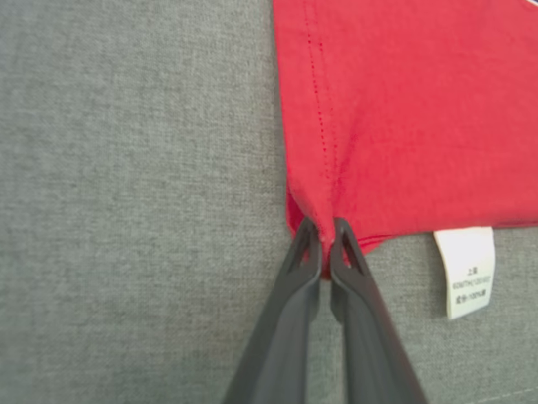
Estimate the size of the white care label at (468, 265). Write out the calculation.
Real span ≈ 3.0 cm
Edge pixels: (462, 228), (476, 310)
Span in pixels = sqrt((476 - 462)^2 + (310 - 228)^2) = 83 px
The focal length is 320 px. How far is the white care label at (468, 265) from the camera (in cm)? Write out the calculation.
Distance = focal length * real span / span in pixels = 320 * 3.0 / 83 = 11.6 cm
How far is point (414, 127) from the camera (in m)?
0.122
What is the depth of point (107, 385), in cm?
8.1
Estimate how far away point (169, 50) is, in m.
0.103
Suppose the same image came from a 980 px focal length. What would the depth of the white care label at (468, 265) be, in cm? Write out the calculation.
Distance = focal length * real span / span in pixels = 980 * 3.0 / 83 = 35.4 cm
